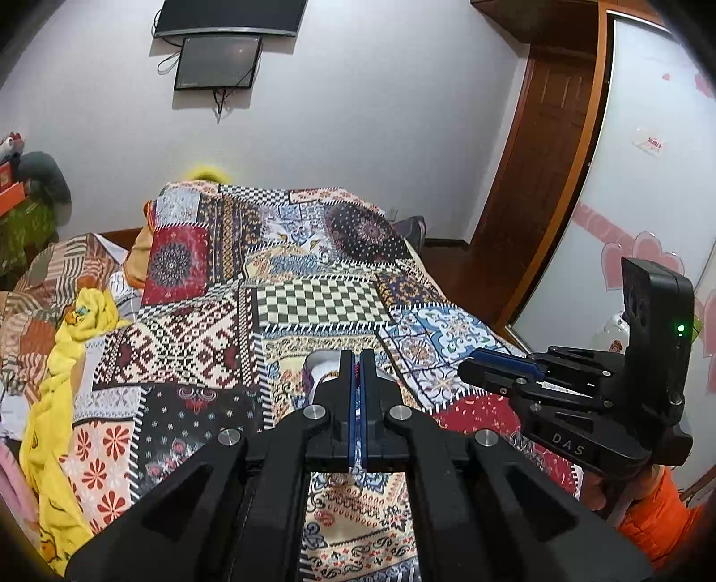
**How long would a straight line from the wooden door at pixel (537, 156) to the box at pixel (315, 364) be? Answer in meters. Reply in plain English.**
Just about 2.10 m.

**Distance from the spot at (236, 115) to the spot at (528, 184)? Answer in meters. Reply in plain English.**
That's roughly 1.94 m.

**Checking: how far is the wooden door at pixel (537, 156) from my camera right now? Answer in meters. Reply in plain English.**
Looks like 1.52 m.

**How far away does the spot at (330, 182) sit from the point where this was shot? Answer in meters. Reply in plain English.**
The camera is 1.55 m from the spot at (330, 182).

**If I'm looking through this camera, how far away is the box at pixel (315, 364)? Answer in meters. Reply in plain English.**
It's about 0.28 m away.

